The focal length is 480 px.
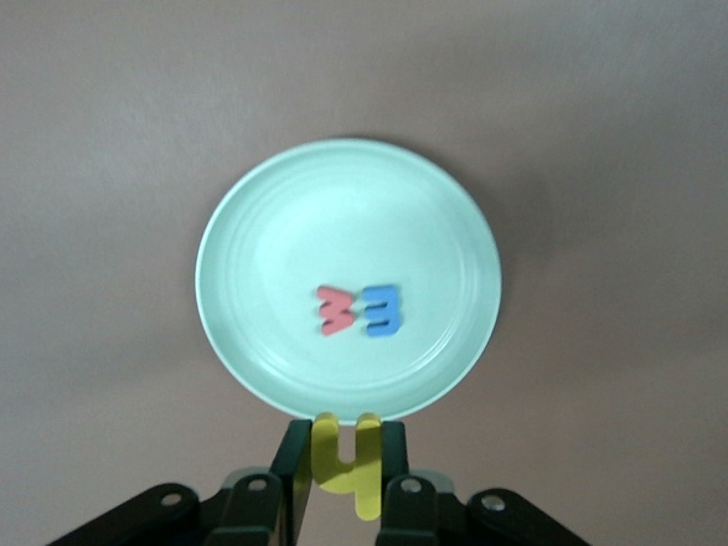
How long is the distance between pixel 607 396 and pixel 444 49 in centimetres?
28.5

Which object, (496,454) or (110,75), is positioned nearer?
(110,75)

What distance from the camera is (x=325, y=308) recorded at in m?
0.338

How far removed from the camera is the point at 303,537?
42.3 cm

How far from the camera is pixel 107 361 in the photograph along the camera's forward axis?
0.364 metres

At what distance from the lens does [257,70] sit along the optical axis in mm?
296

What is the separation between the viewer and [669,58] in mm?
290

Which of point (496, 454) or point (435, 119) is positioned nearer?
point (435, 119)

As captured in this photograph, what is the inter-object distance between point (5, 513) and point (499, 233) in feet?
1.547

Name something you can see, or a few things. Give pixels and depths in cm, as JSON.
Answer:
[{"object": "green plate", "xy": [347, 202], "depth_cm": 31.7}]

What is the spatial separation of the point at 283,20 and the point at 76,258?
0.698ft

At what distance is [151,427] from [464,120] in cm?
33.0

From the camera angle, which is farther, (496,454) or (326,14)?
(496,454)

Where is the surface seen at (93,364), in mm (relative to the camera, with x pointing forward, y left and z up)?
(365, 205, -69)

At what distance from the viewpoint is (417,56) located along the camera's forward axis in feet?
0.957

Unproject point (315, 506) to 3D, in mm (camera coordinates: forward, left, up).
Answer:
(411, 42, -202)

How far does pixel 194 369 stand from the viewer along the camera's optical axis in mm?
366

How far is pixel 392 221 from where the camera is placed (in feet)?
1.052
